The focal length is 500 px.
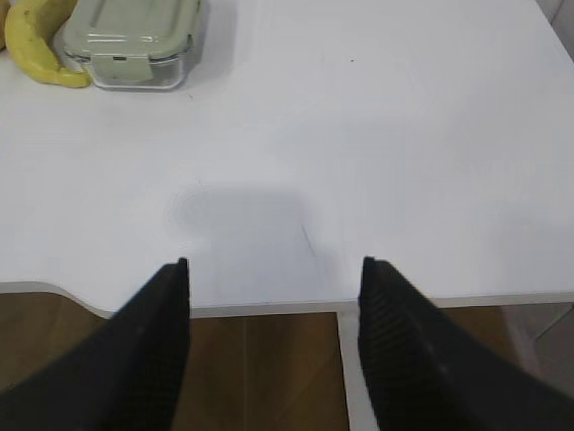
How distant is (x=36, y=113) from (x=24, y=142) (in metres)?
0.033

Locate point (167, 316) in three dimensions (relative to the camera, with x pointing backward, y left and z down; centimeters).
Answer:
(-9.8, 2.3, 2.0)

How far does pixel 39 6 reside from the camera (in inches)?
17.44

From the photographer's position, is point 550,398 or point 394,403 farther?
point 394,403

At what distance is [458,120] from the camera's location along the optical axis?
1.377 ft

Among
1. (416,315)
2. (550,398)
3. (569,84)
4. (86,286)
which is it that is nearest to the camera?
(550,398)

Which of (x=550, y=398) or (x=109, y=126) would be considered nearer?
(x=550, y=398)

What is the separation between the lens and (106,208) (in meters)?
0.365

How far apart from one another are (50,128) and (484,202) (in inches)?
13.73

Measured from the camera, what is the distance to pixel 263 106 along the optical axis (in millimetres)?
426

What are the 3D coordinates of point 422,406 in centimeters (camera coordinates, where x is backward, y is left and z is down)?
(-8.2, -2.1, 3.0)

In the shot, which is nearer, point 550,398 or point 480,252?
point 550,398

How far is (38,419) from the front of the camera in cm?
6.3

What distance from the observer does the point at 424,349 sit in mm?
82

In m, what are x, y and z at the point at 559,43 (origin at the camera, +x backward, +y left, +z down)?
(-0.477, -0.260, -0.165)

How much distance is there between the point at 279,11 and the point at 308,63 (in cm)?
8.3

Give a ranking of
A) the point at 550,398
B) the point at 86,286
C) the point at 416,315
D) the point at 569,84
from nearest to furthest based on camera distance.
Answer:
the point at 550,398
the point at 416,315
the point at 86,286
the point at 569,84

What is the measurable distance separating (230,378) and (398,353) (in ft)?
3.321

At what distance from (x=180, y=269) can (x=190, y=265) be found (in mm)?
233

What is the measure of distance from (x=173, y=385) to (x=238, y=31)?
0.434 metres

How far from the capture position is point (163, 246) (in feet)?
1.147

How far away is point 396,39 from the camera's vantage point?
18.78 inches

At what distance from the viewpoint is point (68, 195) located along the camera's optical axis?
0.372 m
